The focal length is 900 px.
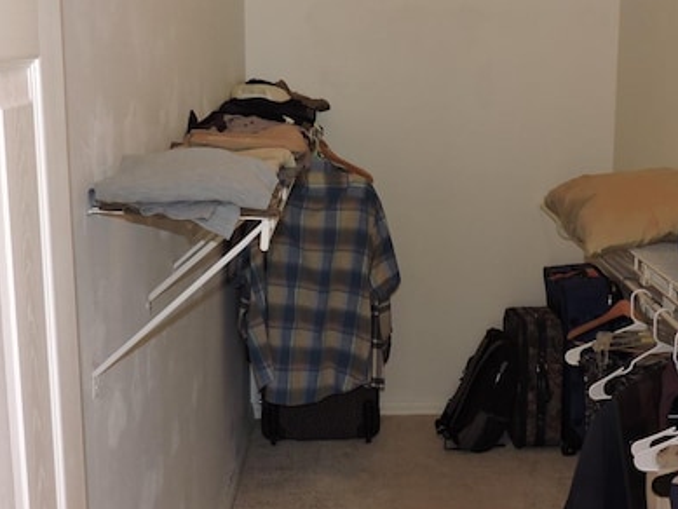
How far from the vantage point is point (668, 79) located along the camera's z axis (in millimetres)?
3125

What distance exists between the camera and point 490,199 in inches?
153

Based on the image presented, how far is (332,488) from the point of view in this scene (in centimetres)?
342

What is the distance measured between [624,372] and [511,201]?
171 cm

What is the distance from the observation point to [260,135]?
2399 mm

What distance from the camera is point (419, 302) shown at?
3.99 metres

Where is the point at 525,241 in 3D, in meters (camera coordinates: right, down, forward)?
(0.82, -0.06, 3.91)

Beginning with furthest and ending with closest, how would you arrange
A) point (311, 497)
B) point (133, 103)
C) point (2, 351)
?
point (311, 497)
point (133, 103)
point (2, 351)

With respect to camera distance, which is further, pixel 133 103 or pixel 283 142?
pixel 283 142

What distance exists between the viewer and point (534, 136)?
3.81 m

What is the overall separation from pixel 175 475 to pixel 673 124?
2.03 meters

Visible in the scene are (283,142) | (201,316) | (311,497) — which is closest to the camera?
(283,142)

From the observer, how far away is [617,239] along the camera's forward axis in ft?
8.43

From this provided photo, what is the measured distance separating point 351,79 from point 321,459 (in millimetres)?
1566

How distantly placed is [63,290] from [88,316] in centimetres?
60

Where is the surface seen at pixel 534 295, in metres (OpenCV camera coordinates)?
(0.87, 0.18, 3.97)

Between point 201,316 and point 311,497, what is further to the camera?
point 311,497

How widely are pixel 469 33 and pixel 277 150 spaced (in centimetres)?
206

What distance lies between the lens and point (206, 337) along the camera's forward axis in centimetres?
293

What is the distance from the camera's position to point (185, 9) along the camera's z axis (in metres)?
2.50

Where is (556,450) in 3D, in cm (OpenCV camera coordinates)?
(89, 80, 366)

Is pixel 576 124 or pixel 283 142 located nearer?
pixel 283 142

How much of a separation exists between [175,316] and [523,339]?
1.69 meters
